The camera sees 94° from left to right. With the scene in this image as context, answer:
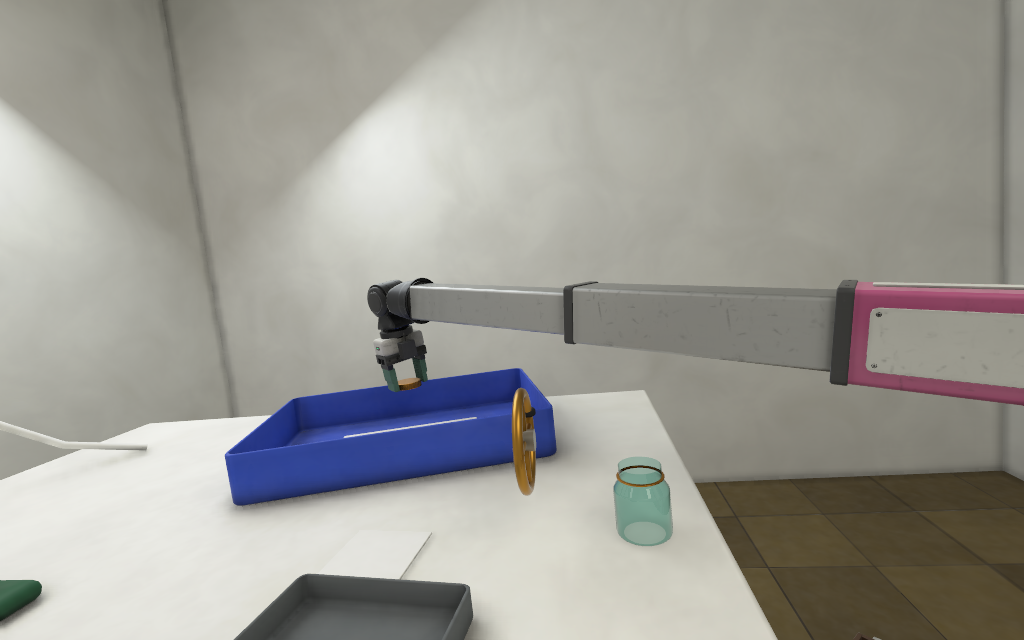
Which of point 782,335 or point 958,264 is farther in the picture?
point 958,264

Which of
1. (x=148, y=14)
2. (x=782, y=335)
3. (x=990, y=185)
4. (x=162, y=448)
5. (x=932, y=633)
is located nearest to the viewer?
(x=782, y=335)

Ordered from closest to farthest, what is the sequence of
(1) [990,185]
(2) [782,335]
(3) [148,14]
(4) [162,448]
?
(2) [782,335] → (4) [162,448] → (1) [990,185] → (3) [148,14]

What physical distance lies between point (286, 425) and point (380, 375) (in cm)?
127.0

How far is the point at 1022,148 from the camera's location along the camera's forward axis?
5.915ft

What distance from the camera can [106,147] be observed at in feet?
6.291

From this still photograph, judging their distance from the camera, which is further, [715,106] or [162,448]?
[715,106]

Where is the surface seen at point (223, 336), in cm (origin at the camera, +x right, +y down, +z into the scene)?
(-145.9, 8.3, 242.6)

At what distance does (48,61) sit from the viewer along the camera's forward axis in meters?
1.729

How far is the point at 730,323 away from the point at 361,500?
0.611 m

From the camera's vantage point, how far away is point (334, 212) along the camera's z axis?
227.0 centimetres

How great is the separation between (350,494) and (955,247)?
243.2 centimetres

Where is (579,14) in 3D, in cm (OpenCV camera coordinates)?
(28.5, -128.8, 202.3)

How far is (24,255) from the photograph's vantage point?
1.598m

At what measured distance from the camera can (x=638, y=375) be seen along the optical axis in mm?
2174

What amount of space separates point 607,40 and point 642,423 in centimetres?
174.0

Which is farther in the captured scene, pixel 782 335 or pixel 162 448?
pixel 162 448

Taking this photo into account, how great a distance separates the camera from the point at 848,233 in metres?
1.989

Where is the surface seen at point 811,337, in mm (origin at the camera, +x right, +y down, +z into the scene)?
(329, 19, 528)

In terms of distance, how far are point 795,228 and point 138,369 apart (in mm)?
2784

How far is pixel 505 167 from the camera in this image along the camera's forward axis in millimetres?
2140

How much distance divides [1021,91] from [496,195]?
202.3cm

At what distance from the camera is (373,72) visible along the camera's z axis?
7.107ft
